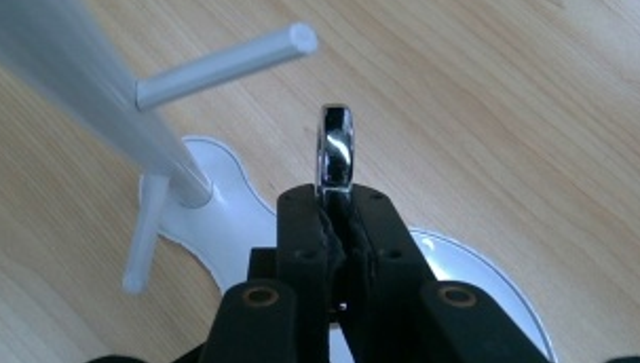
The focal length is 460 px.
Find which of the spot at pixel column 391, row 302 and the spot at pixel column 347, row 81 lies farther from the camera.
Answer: The spot at pixel column 347, row 81
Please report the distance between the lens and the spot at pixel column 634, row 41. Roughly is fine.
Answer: 0.29 metres
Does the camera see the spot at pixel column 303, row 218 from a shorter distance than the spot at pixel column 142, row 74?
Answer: Yes
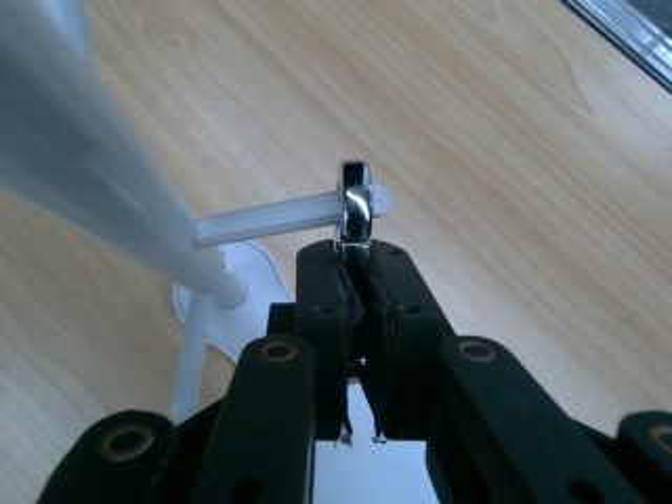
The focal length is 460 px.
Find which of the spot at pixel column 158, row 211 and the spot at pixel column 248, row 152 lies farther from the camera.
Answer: The spot at pixel column 248, row 152
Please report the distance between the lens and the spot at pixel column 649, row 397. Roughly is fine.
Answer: 0.26 metres
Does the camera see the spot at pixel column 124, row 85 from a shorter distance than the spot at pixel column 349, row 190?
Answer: No
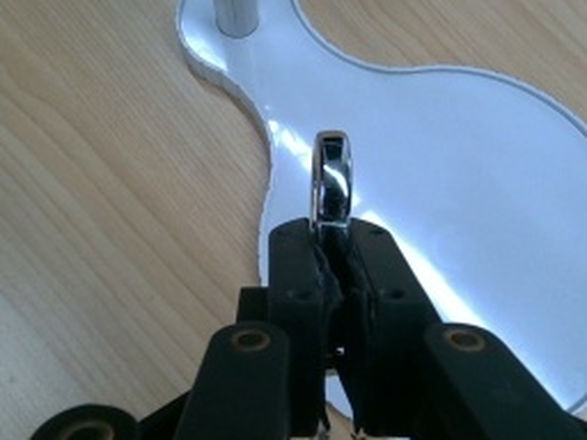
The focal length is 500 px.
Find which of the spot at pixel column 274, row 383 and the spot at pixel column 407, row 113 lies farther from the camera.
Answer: The spot at pixel column 407, row 113
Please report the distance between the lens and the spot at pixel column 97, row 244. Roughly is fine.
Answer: 0.23 metres
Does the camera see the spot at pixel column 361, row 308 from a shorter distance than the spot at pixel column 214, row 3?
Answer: Yes
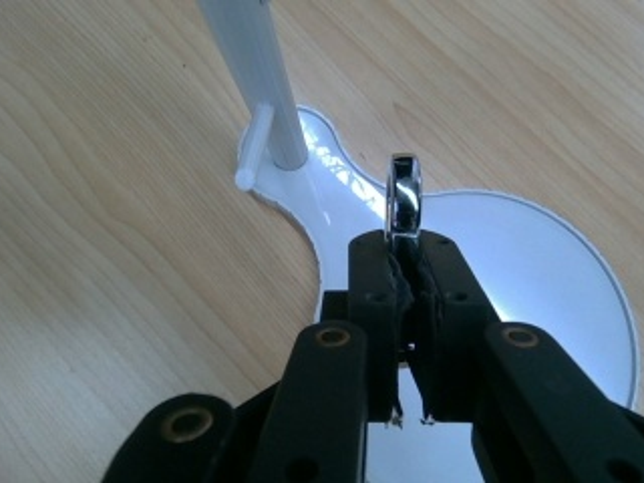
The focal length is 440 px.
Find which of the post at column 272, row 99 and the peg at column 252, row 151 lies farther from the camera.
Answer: The post
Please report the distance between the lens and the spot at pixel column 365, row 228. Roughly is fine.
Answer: 0.24 metres
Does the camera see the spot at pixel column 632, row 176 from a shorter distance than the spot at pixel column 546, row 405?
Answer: No
